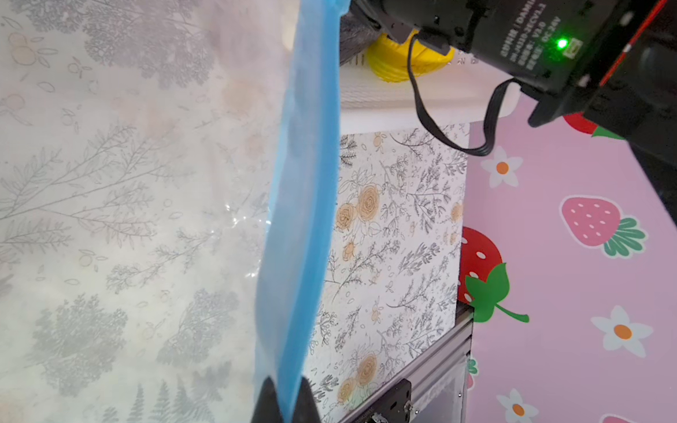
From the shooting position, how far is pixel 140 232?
0.256 metres

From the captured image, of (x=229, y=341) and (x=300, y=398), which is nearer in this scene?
(x=300, y=398)

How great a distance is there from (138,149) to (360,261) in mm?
282

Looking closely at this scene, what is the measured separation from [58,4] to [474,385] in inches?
31.95

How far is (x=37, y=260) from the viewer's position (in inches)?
8.32

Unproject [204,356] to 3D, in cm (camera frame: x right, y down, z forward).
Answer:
(-11.2, 11.1, 31.9)

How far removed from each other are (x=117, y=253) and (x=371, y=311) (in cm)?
32.3

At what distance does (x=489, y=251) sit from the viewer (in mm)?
698

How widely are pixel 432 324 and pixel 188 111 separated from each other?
495 mm

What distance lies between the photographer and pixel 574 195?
23.54 inches

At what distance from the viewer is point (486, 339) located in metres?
0.737

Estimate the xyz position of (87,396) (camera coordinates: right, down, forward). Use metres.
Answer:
(-0.170, 0.116, 0.252)

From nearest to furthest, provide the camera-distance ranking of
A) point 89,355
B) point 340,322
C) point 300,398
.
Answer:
point 300,398
point 89,355
point 340,322

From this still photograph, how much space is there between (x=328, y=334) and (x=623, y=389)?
44.9cm

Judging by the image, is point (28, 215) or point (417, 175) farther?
point (417, 175)

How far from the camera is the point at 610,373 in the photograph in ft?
2.045

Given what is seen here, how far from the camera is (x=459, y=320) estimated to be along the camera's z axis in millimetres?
710

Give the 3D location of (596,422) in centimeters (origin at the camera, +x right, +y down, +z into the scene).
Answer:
(37.0, 28.3, 65.0)

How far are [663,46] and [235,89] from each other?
24.3 cm

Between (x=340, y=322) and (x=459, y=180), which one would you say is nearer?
(x=340, y=322)

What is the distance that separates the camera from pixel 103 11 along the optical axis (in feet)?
0.686

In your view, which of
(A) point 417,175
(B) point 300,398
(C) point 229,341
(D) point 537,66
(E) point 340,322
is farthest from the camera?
(A) point 417,175

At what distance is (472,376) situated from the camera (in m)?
0.773
